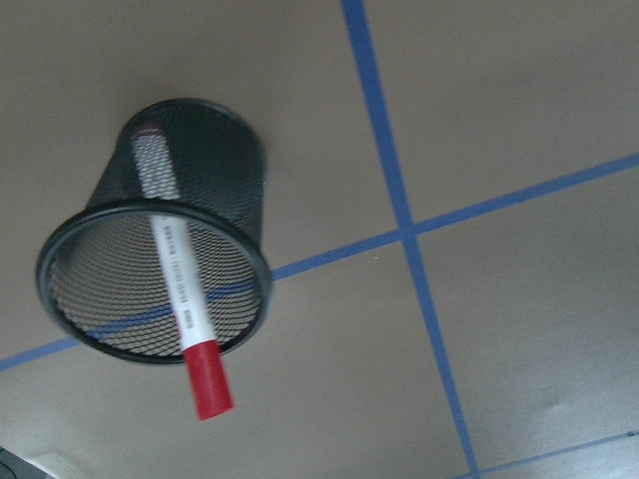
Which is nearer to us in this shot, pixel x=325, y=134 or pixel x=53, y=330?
pixel x=325, y=134

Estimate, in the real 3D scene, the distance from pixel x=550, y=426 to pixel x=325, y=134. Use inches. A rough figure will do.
17

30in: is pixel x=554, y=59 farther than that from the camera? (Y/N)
N

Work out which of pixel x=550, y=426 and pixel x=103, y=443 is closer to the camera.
pixel x=103, y=443

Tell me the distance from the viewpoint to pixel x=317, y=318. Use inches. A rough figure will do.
15

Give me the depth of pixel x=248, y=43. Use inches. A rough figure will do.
10

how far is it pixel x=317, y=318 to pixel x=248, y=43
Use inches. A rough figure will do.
8

